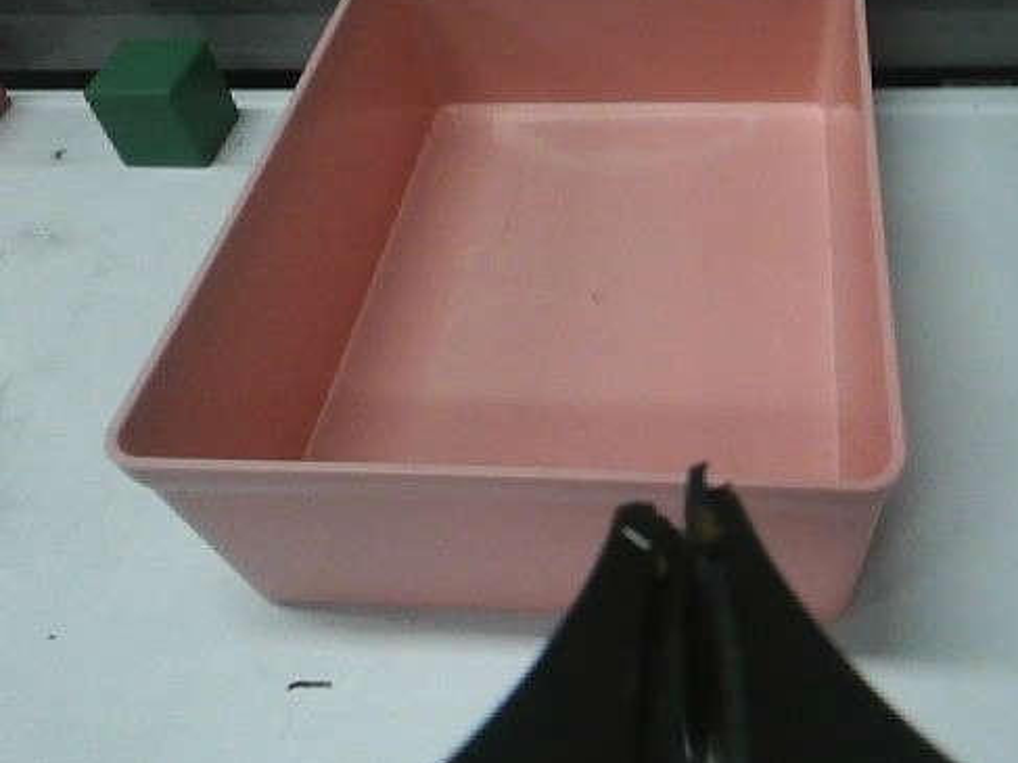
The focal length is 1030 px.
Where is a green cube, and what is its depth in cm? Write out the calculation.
Position in the image: (164, 107)
Endpoints: (127, 39), (200, 166)
Apparent size = √((200 − 127)² + (166 − 39)²) = 146 px
Physical size ≈ 7.7 cm
Depth = focal length × physical size ÷ apparent size = 1030 × 7.7 ÷ 146 = 54.3 cm
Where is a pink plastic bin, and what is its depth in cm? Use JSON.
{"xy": [546, 258], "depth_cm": 49.8}
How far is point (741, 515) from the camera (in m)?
0.11
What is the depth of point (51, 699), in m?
0.37
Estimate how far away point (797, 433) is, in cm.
42.1
